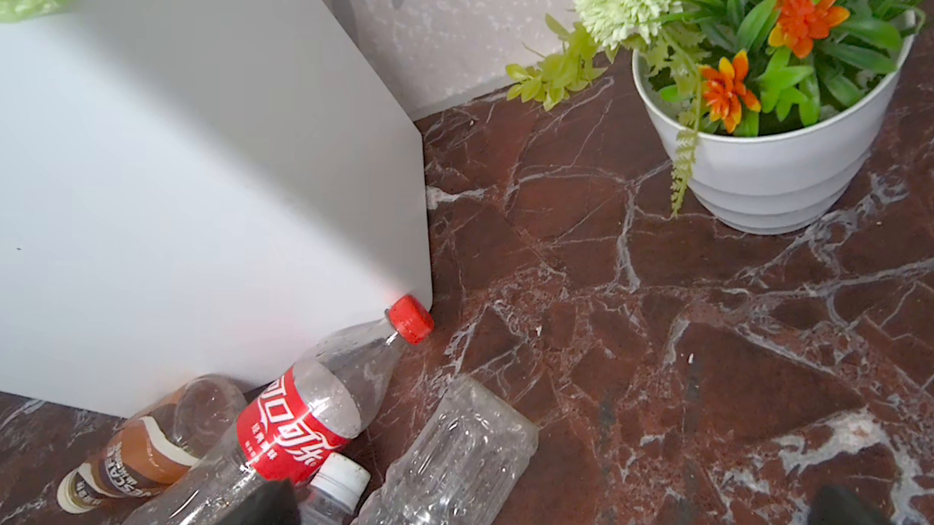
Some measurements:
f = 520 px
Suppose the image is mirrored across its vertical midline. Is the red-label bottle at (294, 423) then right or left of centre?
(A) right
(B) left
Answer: A
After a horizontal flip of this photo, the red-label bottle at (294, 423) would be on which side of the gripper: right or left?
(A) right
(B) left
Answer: A
